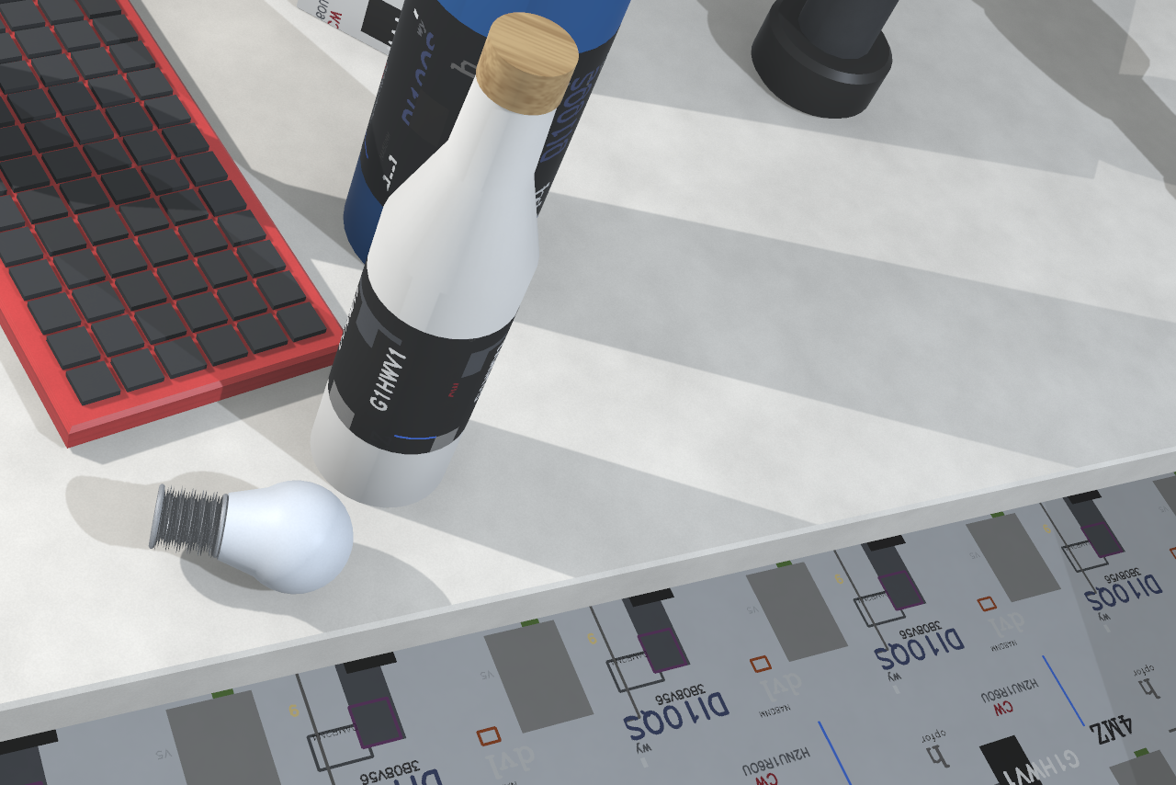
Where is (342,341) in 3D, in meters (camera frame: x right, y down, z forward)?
(-0.096, -0.020, 0.618)

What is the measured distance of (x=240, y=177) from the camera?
72.8cm

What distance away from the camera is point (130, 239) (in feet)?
2.236

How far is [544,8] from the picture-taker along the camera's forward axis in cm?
60.8

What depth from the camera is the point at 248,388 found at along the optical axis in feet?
2.198

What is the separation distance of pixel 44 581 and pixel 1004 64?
2.286 feet

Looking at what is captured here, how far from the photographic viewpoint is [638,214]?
82.1 centimetres

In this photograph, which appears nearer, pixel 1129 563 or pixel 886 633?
pixel 886 633

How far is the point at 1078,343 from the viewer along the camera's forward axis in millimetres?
872

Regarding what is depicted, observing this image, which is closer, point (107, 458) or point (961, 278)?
point (107, 458)

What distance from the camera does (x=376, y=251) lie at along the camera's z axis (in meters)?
0.571

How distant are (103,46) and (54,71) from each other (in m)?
0.033

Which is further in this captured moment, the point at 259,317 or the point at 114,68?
the point at 114,68

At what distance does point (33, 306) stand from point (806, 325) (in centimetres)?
37.8

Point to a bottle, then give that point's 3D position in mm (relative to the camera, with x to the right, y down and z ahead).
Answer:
(444, 278), at (-51, -40, 553)

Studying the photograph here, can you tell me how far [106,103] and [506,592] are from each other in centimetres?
29.5

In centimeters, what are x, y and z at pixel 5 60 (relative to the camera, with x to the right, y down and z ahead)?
(-26.7, -15.2, 72.2)

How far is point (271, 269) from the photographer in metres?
0.697
